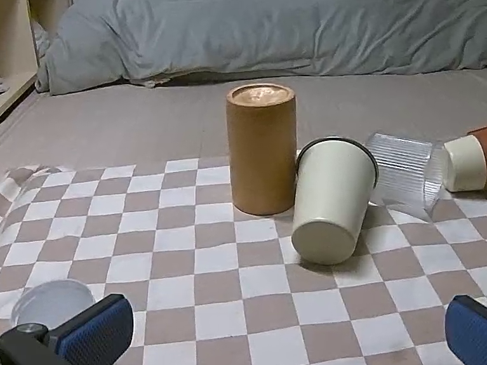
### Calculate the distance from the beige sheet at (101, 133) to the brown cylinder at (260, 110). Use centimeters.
50.2 centimetres

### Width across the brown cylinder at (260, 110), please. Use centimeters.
6.4 centimetres

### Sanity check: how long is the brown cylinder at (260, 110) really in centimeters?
13.3 centimetres

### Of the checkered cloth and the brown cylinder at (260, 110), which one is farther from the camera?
the brown cylinder

